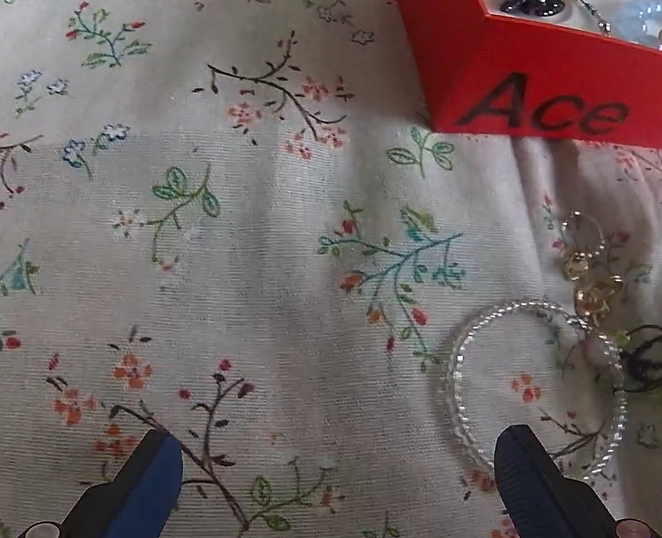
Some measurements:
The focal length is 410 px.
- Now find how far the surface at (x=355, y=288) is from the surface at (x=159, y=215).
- 0.064 m
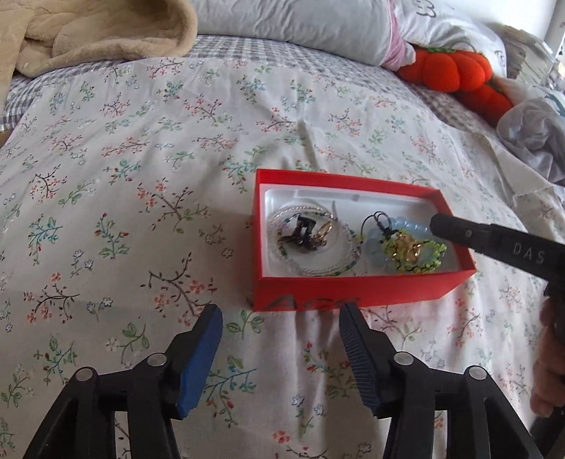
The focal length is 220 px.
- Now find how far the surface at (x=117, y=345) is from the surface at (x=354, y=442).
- 0.182 m
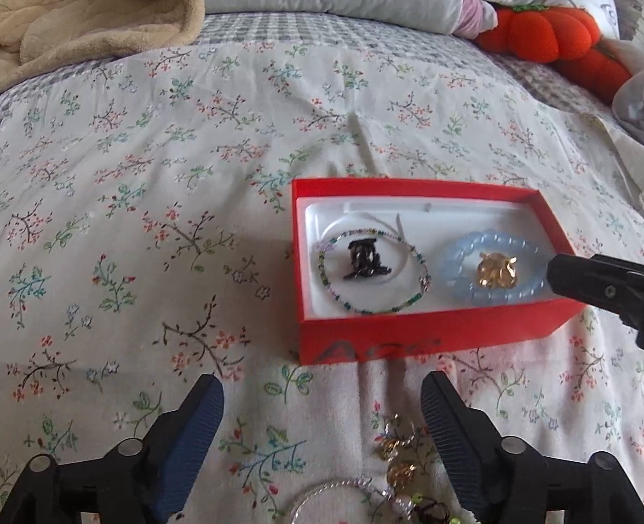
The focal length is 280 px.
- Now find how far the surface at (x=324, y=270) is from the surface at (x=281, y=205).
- 0.093 m
